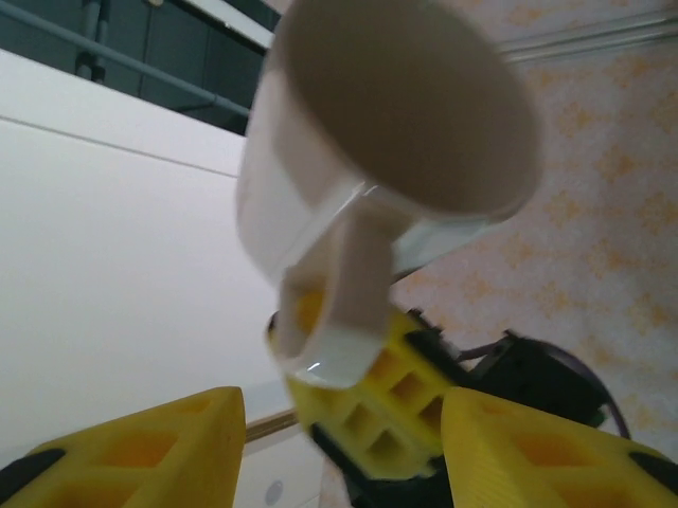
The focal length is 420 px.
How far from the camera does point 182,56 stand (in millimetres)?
2203

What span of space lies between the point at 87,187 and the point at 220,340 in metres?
0.823

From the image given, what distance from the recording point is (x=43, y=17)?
1.499 meters

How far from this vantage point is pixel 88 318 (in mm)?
1414

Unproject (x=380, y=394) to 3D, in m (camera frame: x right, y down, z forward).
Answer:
(0.012, 0.046, 0.132)

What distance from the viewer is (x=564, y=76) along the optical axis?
2.152 feet

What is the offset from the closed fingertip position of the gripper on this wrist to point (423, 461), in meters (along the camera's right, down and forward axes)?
(0.025, 0.031, 0.035)

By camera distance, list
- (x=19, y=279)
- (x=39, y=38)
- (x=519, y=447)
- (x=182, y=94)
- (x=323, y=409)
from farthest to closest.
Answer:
(x=182, y=94) > (x=39, y=38) > (x=19, y=279) > (x=323, y=409) > (x=519, y=447)

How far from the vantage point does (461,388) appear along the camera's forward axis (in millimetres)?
87

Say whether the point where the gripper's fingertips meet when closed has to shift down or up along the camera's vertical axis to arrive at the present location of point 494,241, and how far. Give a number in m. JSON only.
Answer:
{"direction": "up", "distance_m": 0.050}

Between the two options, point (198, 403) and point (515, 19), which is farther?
point (515, 19)

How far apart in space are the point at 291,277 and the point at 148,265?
1601 mm

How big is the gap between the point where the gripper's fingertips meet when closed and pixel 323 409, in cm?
4.8

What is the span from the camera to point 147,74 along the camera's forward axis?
1928 millimetres

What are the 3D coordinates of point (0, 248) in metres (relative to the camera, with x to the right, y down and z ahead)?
(-1.026, -0.007, 1.227)

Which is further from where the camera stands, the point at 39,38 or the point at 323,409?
the point at 39,38

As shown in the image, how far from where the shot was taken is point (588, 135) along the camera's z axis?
630 mm

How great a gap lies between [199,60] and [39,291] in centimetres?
154.4

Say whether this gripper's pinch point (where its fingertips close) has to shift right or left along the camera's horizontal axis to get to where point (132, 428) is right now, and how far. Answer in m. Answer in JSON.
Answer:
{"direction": "left", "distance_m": 0.036}

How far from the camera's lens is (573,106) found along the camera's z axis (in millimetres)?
646

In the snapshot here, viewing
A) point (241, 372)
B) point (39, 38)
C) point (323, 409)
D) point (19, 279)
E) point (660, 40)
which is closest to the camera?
point (323, 409)

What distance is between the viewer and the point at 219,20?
1914 millimetres

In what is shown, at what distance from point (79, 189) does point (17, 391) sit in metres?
0.662

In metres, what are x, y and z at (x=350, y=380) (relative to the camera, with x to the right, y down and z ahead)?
(0.002, 0.039, 0.123)

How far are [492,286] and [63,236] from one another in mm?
1343

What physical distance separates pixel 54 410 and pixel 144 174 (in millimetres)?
864

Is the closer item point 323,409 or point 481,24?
point 323,409
